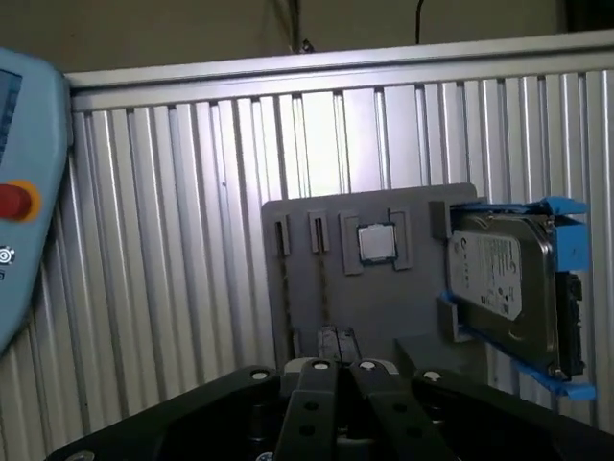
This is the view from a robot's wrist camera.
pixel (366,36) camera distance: 1052 mm
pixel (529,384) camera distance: 382 mm
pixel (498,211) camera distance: 271 mm
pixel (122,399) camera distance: 379 mm
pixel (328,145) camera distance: 363 mm
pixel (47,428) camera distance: 379 mm
